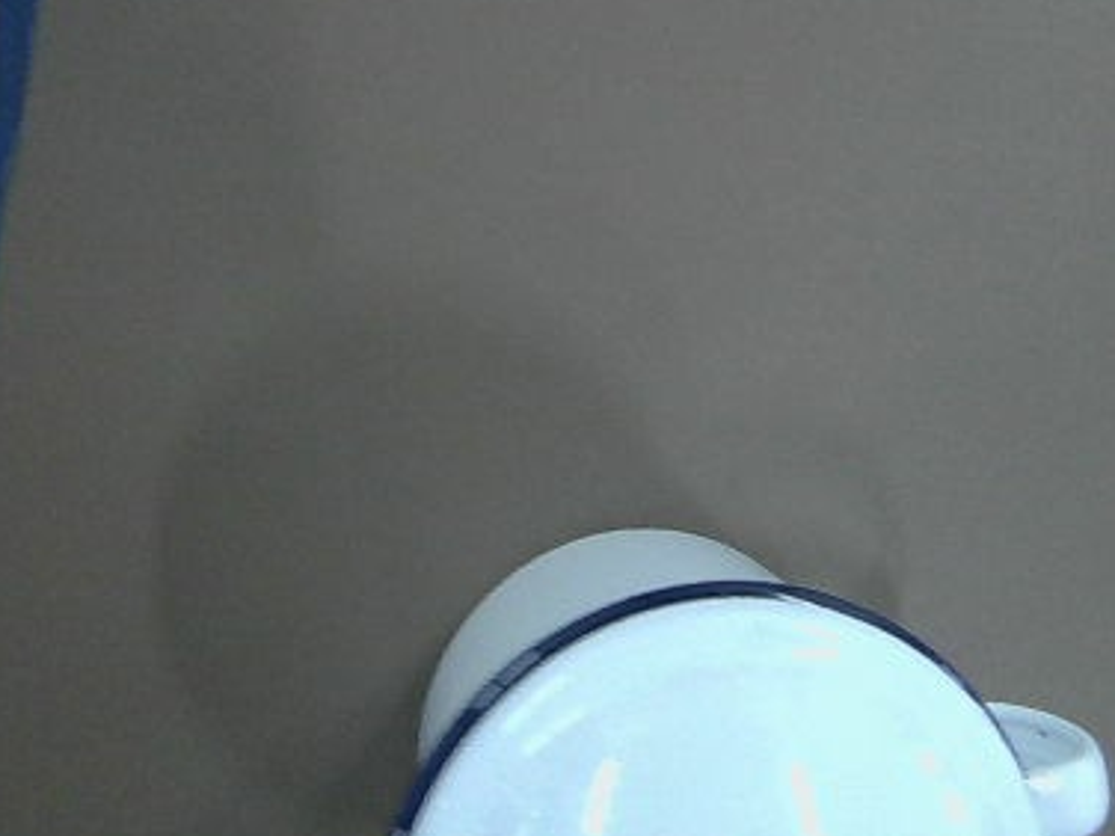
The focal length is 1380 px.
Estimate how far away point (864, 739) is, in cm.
21.7
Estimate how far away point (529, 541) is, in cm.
31.7
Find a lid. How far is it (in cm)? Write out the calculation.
Location: (751, 757)
Opposite edges: (437, 755), (1012, 755)
Apparent size = 1012 − 437 = 575 px
Actual size ≈ 9.2 cm
Depth = focal length × actual size / apparent size = 1380 × 9.2 / 575 = 22.1 cm
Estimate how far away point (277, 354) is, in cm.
31.3
